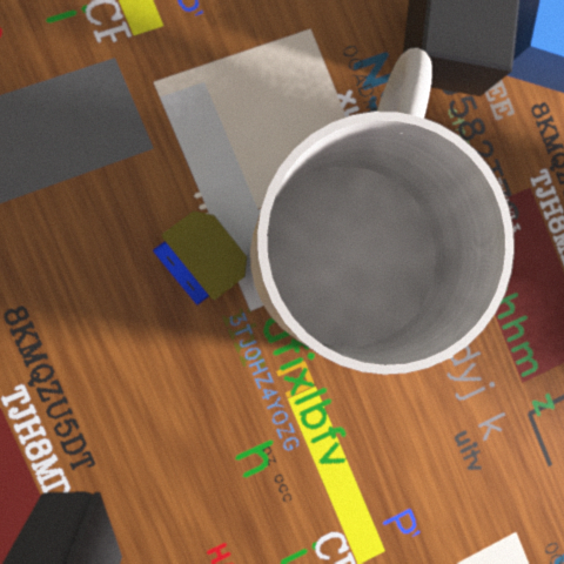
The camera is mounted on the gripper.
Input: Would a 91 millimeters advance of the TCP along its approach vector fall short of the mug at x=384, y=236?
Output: yes
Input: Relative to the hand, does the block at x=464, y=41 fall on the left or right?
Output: right
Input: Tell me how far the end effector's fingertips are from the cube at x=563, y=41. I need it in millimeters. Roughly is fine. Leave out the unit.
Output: 254
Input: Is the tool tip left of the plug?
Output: no
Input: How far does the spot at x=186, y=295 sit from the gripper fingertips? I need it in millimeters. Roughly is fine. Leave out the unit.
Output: 221
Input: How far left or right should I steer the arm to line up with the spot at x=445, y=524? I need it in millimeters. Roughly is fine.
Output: right 27
